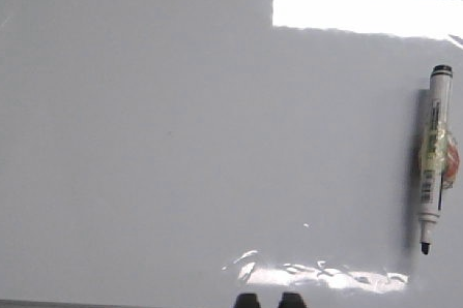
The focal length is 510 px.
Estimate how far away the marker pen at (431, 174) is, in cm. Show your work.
Actual size ≈ 13.3 cm
Opposite edges: (426, 253), (439, 65)
Size in the image = √((439 - 426)² + (253 - 65)²) = 188 px
Distance = focal length · actual size / size in the image = 510 · 13.3 / 188 = 36.1 cm
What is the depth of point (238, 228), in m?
0.343
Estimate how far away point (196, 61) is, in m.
0.368
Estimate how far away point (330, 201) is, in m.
0.354
